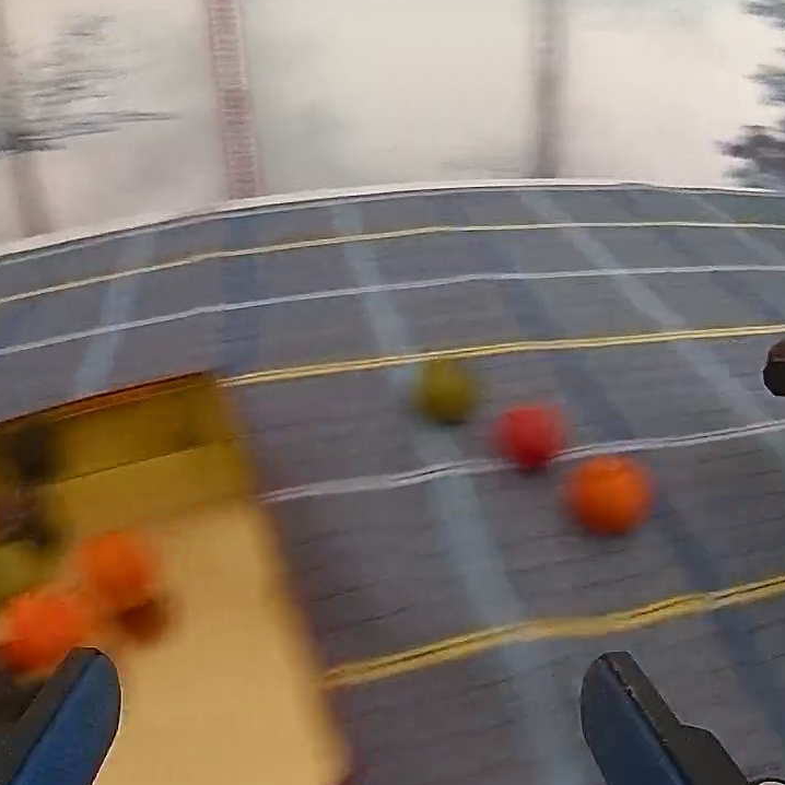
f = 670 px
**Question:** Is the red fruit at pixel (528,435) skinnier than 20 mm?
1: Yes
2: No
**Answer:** 2

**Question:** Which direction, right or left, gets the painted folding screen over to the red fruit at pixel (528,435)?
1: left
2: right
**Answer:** 2

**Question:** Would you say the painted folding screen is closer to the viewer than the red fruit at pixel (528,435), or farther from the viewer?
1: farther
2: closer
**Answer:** 1

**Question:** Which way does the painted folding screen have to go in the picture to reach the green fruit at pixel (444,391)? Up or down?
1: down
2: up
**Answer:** 1

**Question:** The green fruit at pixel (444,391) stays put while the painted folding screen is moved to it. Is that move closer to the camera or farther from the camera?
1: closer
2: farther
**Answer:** 1

